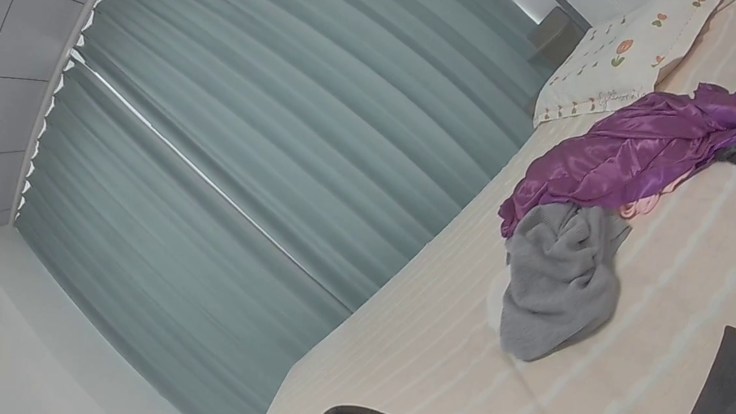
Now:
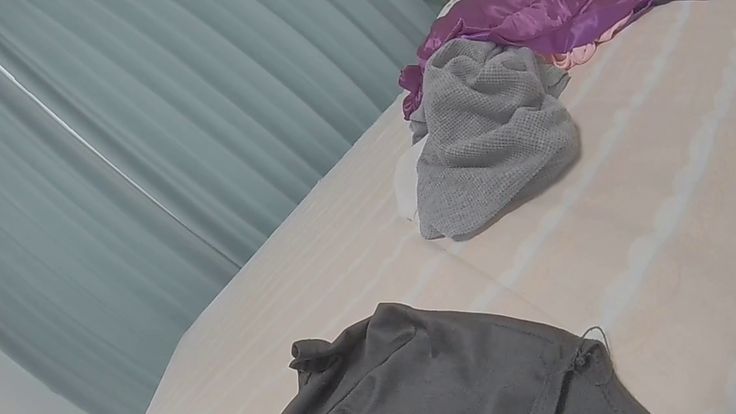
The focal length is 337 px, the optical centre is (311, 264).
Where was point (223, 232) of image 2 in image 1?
[336, 276]
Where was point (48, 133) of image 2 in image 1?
[183, 178]
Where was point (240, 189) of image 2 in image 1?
[353, 240]
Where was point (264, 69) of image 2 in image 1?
[378, 133]
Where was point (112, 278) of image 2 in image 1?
[232, 307]
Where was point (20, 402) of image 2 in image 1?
[132, 402]
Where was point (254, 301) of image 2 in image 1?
[366, 356]
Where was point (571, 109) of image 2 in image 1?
[620, 268]
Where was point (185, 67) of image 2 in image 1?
[307, 128]
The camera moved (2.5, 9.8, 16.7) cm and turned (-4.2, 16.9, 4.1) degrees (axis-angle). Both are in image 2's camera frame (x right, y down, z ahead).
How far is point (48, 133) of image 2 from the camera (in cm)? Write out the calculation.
Match in image 1: (183, 178)
Lens distortion: too large to triangulate
Depth by eye ≈ 133.0 cm
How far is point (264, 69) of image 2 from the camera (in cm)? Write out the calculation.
Match in image 1: (378, 133)
Lens distortion: too large to triangulate
Depth by eye ≈ 131.8 cm
